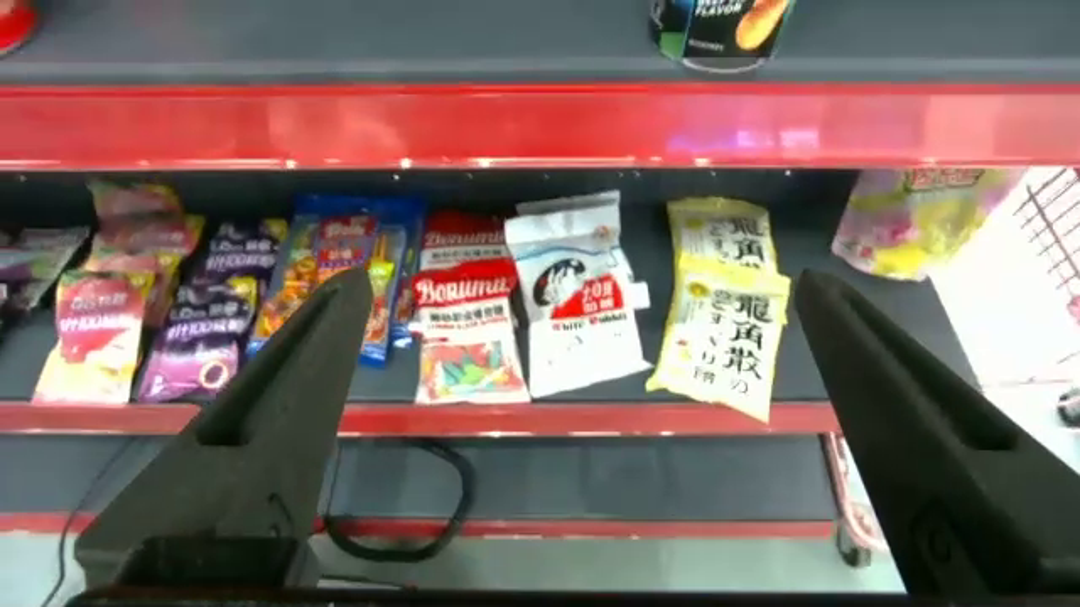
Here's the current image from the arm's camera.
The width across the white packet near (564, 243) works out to 0.122 m.
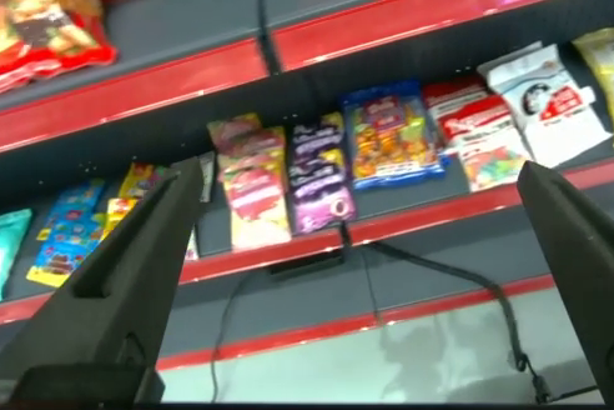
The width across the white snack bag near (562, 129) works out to 0.128 m.
